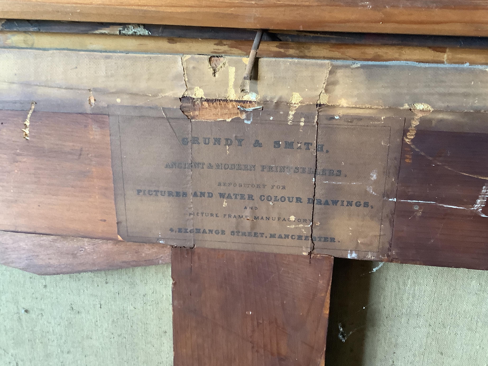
The aged paper label @ <257, 179> sits 6.7 inches from the camera.
In the real world, the longest dimension of the aged paper label @ <257, 179> is about 4.5 inches.
